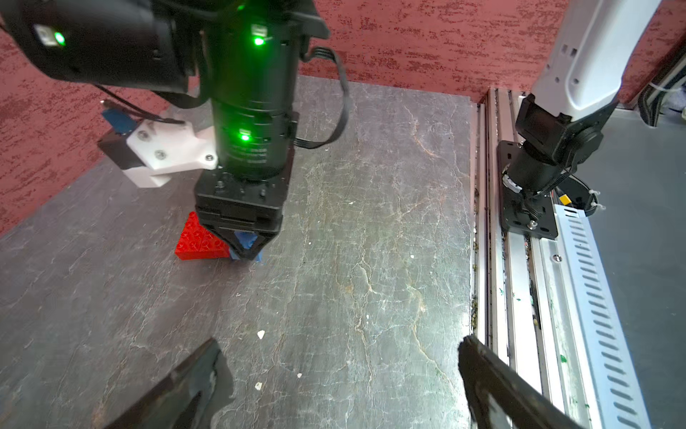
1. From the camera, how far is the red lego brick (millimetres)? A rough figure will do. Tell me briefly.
Roughly 320 millimetres.
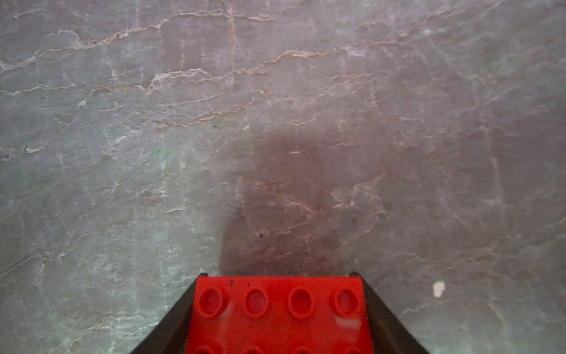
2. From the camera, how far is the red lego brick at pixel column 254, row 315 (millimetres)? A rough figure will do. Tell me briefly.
Roughly 68 millimetres.
